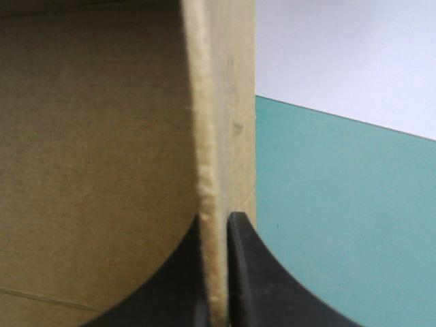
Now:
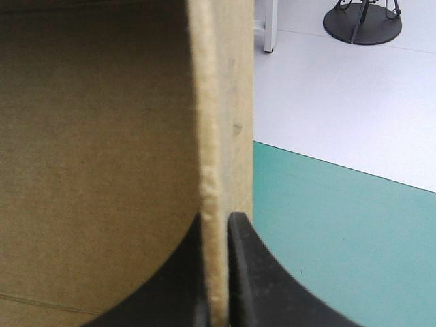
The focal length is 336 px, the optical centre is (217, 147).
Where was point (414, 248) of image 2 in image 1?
[393, 193]
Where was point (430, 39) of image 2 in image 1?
out of view
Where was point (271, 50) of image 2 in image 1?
out of view
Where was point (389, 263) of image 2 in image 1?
[366, 210]
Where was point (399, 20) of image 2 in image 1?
out of view
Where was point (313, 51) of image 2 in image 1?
out of view
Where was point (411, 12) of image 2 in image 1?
out of view
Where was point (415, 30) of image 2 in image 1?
out of view
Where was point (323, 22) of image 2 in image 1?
out of view
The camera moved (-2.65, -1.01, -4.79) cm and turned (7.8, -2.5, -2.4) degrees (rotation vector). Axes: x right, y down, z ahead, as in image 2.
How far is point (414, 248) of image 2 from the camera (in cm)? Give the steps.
In image 1: (393, 193)
Lens distortion: small
Without the rotation = (393, 193) rotated by (-7.8, 2.5, 2.4) degrees = (415, 251)
Shift in y = 251 - 248 = 3 px, too small to triangulate
Depth ≈ 51.7 cm
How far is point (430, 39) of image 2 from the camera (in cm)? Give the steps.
In image 1: out of view, so can't triangulate
Depth ≈ 222.2 cm
